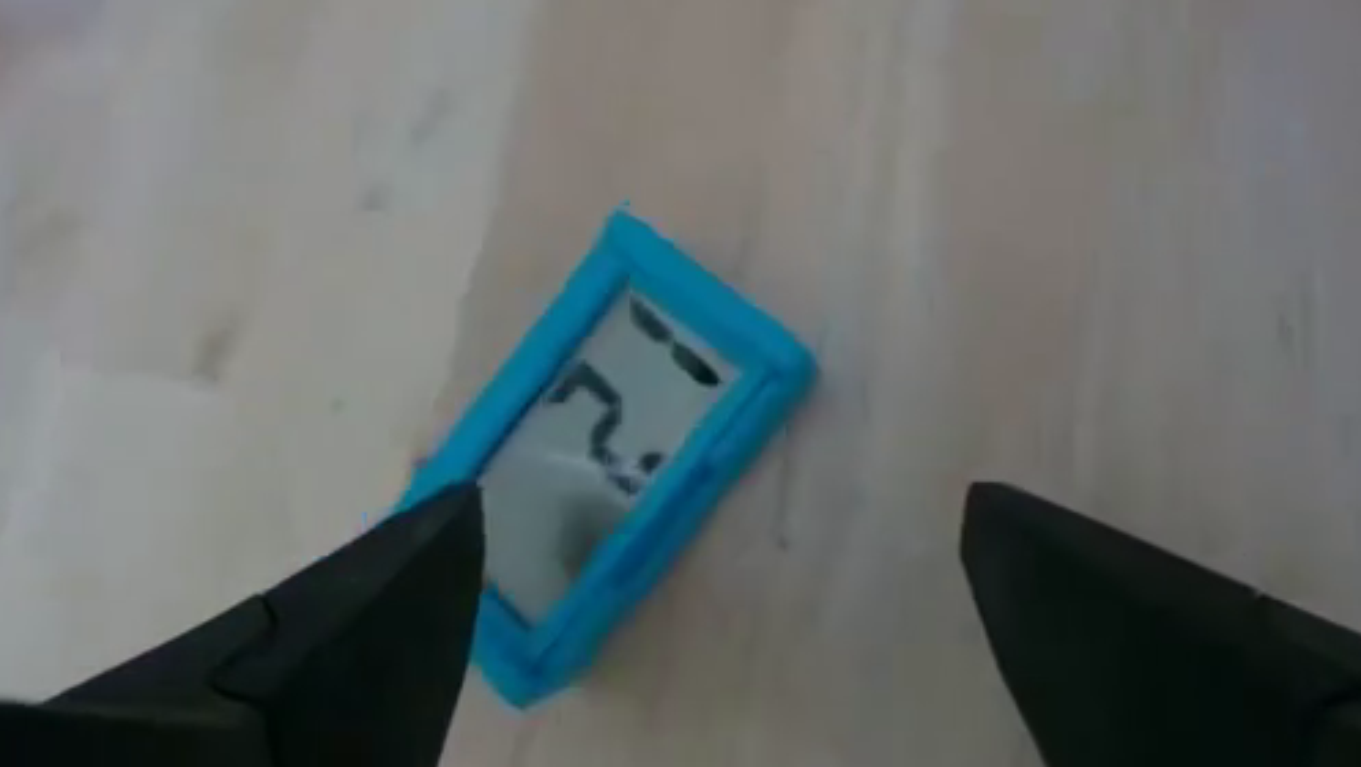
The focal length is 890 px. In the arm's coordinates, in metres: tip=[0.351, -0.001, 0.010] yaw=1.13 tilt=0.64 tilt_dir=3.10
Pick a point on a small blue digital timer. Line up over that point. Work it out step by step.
Small blue digital timer: pixel (644, 390)
Where the gripper would land: (744, 519)
Error right in the image ~ -0.011 m
Error up in the image ~ 0.017 m
Image right, in the arm's axes = (cos(yaw), sin(yaw)) = (cos(1.13), sin(1.13)) = (0.427, 0.904)
Image up, in the arm's axes = (-sin(yaw), cos(yaw)) = (-0.904, 0.427)
Move = error right * image right + error up * image up = -0.011 * (0.427, 0.904) + 0.017 * (-0.904, 0.427) = (-0.020, -0.003) m
Goal = tip + move = (0.351, -0.001) + (-0.020, -0.003) = (0.331, -0.004) m
Length of the move = sqrt((-0.020)**2 + (-0.003)**2) = 0.02022 m
Lined up before moving (within 0.02 m)? 0.02022 >= 0.02, so no
